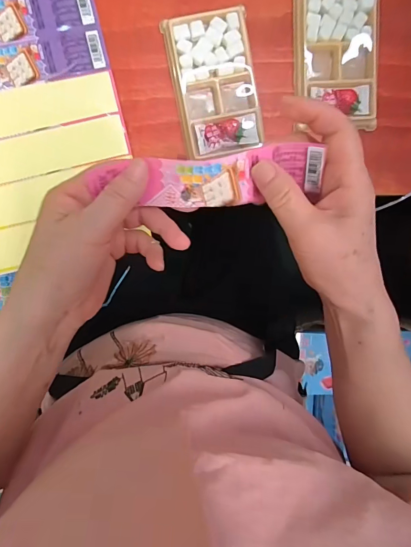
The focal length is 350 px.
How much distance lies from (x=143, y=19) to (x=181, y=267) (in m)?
0.300

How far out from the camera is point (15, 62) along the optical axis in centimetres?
30.9

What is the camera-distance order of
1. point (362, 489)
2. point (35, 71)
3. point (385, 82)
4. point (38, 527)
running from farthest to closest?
1. point (385, 82)
2. point (35, 71)
3. point (362, 489)
4. point (38, 527)

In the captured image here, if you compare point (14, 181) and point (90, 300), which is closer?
point (90, 300)

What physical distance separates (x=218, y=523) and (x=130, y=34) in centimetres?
39.2

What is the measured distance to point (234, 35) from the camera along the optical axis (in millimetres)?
325

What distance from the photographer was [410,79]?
0.357 m

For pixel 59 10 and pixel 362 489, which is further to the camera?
pixel 59 10

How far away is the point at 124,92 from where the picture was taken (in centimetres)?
33.0

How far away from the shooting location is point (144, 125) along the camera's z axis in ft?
1.103

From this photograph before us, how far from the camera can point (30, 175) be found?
33.0 centimetres

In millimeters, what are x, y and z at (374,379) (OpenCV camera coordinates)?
(136, 86, 289)

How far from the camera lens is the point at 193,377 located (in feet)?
0.973

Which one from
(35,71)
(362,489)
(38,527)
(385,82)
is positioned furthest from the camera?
(385,82)

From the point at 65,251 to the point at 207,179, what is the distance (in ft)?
0.342

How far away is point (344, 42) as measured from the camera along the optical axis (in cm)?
33.5

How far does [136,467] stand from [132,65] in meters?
0.341

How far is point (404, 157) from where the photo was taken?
36.2cm

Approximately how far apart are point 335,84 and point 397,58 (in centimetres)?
7.1

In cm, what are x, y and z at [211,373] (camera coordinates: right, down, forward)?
(0.5, 9.1, 31.5)

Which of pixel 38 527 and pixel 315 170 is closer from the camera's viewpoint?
pixel 38 527

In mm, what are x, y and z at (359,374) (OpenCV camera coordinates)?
(126, 84, 292)

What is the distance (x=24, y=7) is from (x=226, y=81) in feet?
0.638
